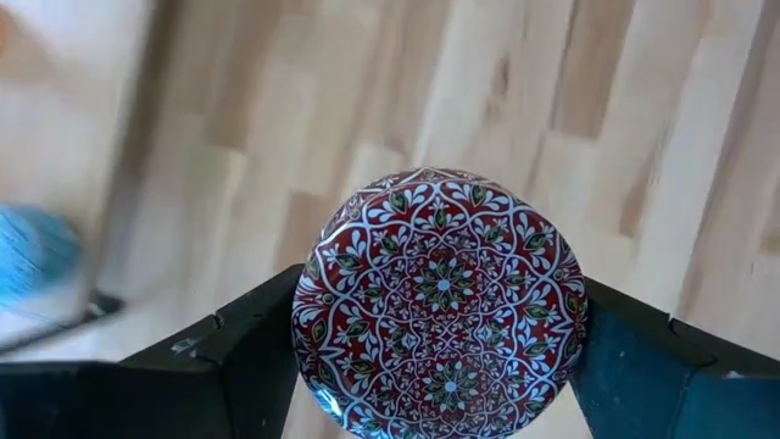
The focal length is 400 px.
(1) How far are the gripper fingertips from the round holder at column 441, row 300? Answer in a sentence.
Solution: From the fingertips, the distance to the round holder at column 441, row 300 comes to 3.0 centimeters.
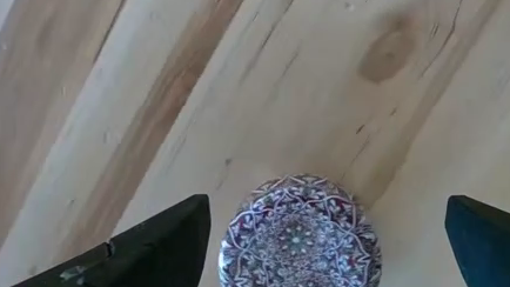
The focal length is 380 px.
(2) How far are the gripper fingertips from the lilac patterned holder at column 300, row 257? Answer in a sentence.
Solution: From the fingertips, the distance to the lilac patterned holder at column 300, row 257 comes to 3.9 centimeters.
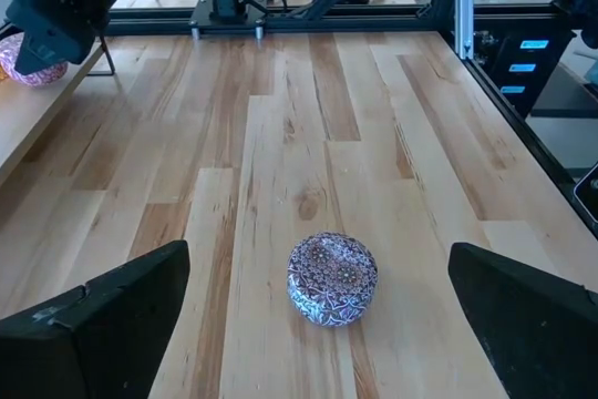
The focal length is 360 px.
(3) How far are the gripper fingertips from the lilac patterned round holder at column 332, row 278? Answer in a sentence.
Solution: From the fingertips, the distance to the lilac patterned round holder at column 332, row 278 comes to 13.7 centimeters.
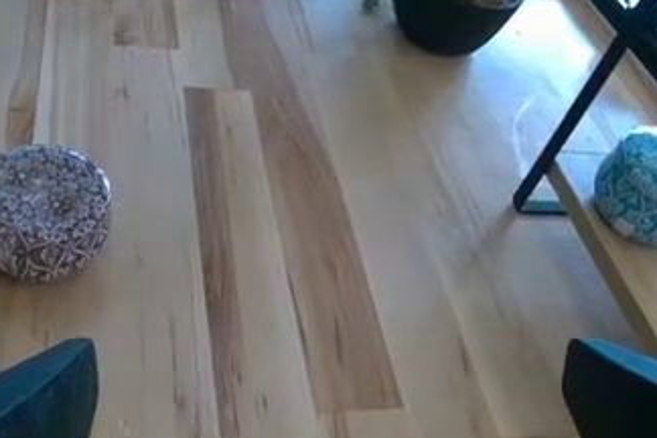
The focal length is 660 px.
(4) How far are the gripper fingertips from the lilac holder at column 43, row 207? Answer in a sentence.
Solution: From the fingertips, the distance to the lilac holder at column 43, row 207 comes to 22.0 centimeters.
